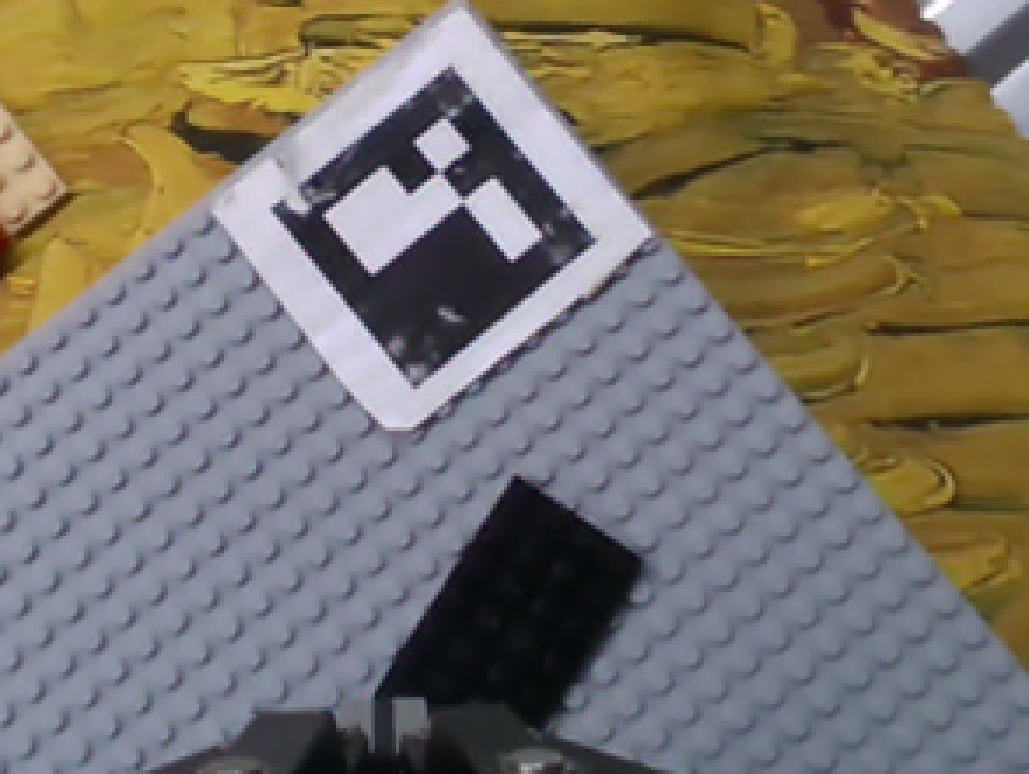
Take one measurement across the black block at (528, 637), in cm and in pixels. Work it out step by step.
Physical size ~ 3.3 cm
Endpoints: (445, 584), (583, 673)
Size in the image = sqrt((583 - 445)**2 + (673 - 584)**2) = 164 px
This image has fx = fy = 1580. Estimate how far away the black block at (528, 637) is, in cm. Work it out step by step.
Distance from the camera = focal length * physical size / size in the image = 1580 * 3.3 / 164 = 31.8 cm
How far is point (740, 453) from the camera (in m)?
0.329
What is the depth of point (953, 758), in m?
0.321
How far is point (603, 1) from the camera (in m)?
0.335
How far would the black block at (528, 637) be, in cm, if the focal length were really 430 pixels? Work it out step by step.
Distance from the camera = focal length * physical size / size in the image = 430 * 3.3 / 164 = 8.7 cm
